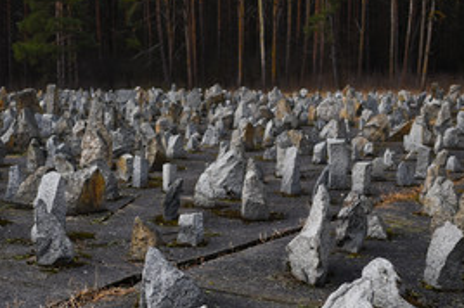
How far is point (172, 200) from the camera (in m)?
6.30
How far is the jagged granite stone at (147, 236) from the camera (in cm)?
508.6
